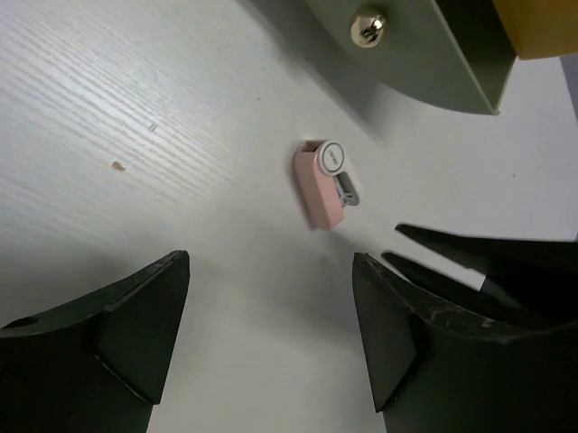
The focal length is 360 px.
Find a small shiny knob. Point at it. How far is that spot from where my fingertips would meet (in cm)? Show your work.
Where the fingertips would meet: pixel (269, 259), depth ≈ 14.9 cm
Small shiny knob: pixel (368, 22), depth ≈ 20.1 cm
Forward = object depth − fingertip depth = 20.1 − 14.9 = 5.2 cm
Right of the fingertips ≈ 5.4 cm
Down from the fingertips ≈ -13.0 cm
Distance = √(forward² + right² + down²) = √(5.2² + 5.4² + (-13.0)²) = 15.0 cm
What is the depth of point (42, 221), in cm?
17.6
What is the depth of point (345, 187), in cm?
26.8
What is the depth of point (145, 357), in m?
0.10
